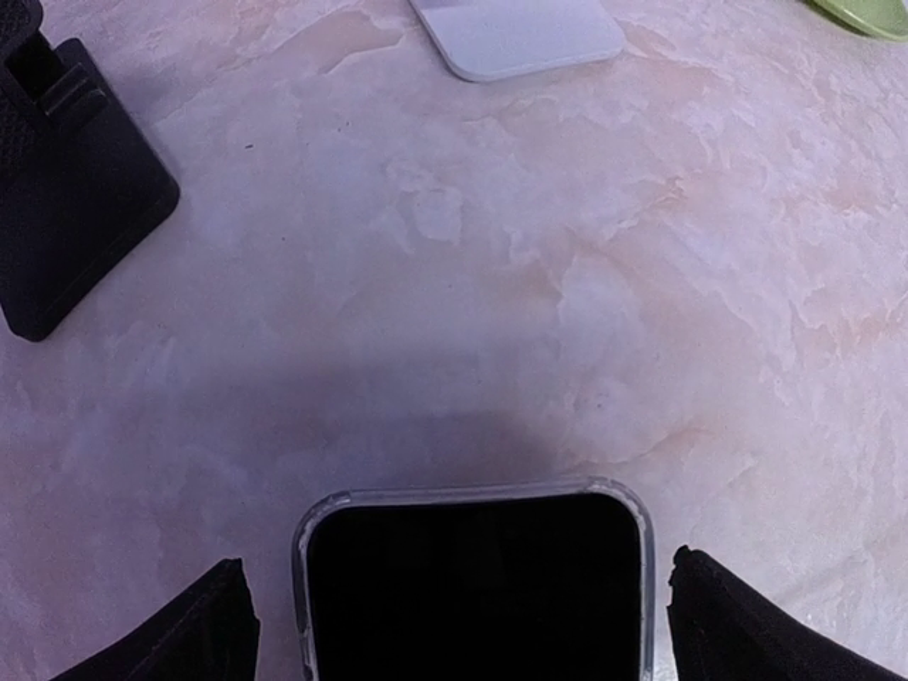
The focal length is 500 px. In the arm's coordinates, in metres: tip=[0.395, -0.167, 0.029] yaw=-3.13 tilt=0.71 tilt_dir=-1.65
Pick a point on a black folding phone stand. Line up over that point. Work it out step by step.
Black folding phone stand: at (87, 187)
Where the gripper would land: (461, 589)
Gap right in the picture ≈ -0.113 m
Gap up in the picture ≈ 0.104 m
Picture right, in the arm's axes = (cos(yaw), sin(yaw)) = (cos(-3.13), sin(-3.13)) = (-1.000, -0.012)
Picture up, in the arm's axes = (-sin(yaw), cos(yaw)) = (0.012, -1.000)
Move = gap right × picture right + gap up × picture up = -0.113 × (-1.000, -0.012) + 0.104 × (0.012, -1.000) = (0.114, -0.103) m
New position = tip + move = (0.395, -0.167) + (0.114, -0.103) = (0.509, -0.270) m
Distance to move = √(0.114² + (-0.103)²) = 0.154 m
Lined up to begin with (within 0.02 m)? 0.154 ≥ 0.02, so no
